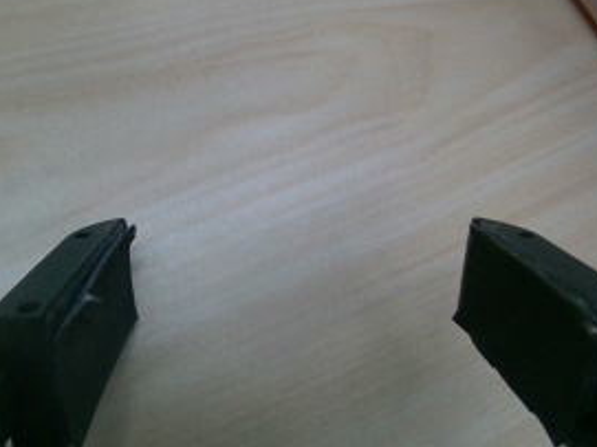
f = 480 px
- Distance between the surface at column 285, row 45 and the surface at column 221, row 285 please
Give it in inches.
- 2.9 inches
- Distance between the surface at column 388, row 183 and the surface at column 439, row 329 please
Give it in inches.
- 1.6 inches
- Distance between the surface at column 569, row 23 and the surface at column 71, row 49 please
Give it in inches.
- 6.6 inches
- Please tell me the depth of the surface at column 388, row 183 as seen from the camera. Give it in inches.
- 5.3 inches
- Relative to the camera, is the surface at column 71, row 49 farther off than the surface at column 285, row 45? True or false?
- false
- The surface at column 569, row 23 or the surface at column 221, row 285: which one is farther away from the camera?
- the surface at column 569, row 23
